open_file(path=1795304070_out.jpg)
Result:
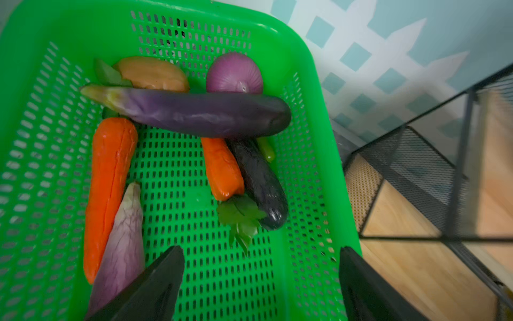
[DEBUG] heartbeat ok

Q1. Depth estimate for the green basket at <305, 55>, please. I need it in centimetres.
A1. Estimated at 21.4 cm.

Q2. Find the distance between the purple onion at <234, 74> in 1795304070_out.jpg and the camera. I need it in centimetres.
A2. Maybe 21.1 cm.

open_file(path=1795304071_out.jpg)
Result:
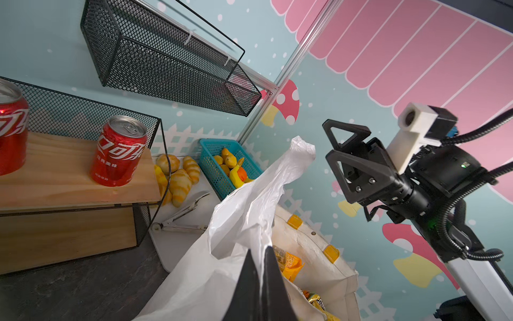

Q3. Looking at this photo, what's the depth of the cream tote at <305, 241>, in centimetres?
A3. Around 54.1 cm.

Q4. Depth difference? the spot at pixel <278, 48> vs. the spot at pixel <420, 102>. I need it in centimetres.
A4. 12.2 cm farther.

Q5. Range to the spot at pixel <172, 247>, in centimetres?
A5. It's roughly 47.7 cm from the lens.

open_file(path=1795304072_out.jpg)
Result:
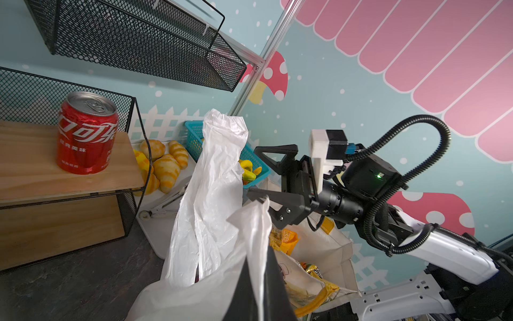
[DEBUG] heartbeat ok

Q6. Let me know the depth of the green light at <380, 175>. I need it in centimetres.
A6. Looks like 26.4 cm.

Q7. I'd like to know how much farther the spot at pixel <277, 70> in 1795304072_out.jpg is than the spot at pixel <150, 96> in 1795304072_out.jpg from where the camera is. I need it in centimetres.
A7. Roughly 24.3 cm.

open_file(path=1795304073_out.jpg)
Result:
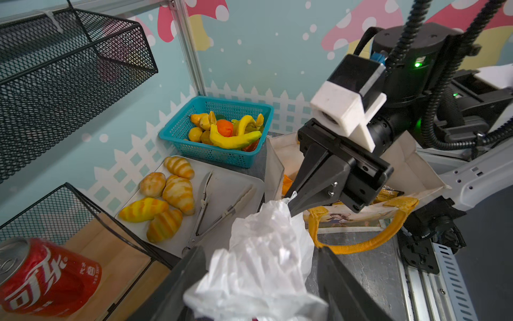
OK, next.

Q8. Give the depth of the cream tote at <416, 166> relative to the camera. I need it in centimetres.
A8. 34.6 cm from the camera.

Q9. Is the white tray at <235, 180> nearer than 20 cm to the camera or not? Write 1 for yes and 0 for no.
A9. 0

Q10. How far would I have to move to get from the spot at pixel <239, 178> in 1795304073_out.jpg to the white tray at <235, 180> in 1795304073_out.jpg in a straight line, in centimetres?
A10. Straight line: 1.1 cm.

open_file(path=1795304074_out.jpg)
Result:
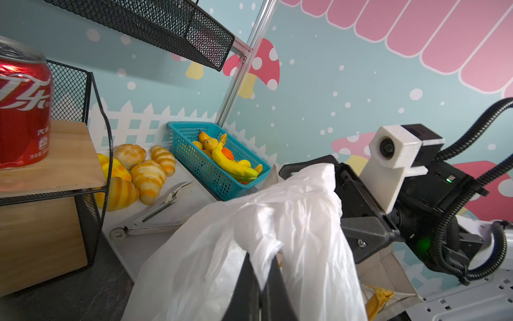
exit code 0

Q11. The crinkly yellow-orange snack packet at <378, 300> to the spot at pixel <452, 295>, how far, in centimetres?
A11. Close to 18.0 cm.

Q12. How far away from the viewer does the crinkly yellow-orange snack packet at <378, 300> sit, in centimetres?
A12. The depth is 27.9 cm.

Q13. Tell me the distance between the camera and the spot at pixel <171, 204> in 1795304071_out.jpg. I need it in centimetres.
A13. Looks like 57.4 cm.

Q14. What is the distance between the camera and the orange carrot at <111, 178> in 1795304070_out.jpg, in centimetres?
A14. Looks like 17.5 cm.

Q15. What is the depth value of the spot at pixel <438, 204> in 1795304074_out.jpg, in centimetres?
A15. 20.9 cm.

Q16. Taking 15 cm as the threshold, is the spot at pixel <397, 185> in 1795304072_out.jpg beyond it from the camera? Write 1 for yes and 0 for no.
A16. 1

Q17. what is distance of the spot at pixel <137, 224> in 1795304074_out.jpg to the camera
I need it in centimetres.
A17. Roughly 34.7 cm.

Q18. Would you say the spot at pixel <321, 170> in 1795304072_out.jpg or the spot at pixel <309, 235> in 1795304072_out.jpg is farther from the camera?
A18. The spot at pixel <309, 235> in 1795304072_out.jpg is the more distant one.

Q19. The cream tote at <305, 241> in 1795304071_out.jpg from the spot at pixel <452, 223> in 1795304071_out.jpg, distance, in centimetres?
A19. Estimated: 34.2 cm.

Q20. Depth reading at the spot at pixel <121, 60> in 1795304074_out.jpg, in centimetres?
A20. Somewhere near 42.0 cm.

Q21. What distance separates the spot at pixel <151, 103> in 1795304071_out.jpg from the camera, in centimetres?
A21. I'd say 52.6 cm.

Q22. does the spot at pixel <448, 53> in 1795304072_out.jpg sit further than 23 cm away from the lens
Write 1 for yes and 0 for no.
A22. 1

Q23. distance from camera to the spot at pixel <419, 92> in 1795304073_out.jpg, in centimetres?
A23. I'd say 17.8 cm.

